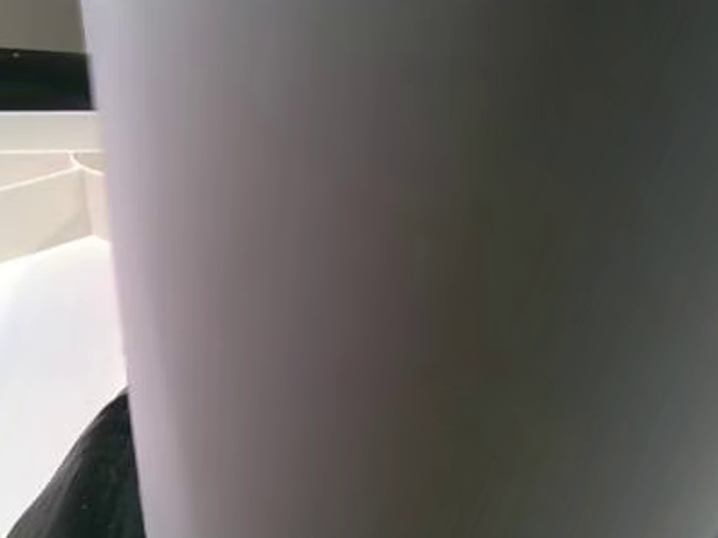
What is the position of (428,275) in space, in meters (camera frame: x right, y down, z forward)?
(0.004, 0.000, 0.043)

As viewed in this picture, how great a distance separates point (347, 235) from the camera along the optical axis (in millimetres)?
43

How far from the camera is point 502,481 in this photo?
51 millimetres

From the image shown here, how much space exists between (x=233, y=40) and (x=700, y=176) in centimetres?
2.7

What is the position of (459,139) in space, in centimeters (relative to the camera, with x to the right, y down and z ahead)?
(0.5, -0.7, 4.0)

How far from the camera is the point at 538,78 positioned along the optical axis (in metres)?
0.040

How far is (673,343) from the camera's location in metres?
0.048

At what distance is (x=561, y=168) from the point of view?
0.042 meters

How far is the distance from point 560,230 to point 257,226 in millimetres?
18

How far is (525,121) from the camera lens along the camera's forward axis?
0.040 meters

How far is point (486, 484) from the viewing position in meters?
0.051

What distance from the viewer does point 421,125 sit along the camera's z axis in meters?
0.040

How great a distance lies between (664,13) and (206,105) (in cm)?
2.5

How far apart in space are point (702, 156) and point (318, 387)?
0.026 metres

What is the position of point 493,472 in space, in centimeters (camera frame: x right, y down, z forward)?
(0.9, 1.4, 5.0)

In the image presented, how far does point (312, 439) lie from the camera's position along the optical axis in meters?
0.049
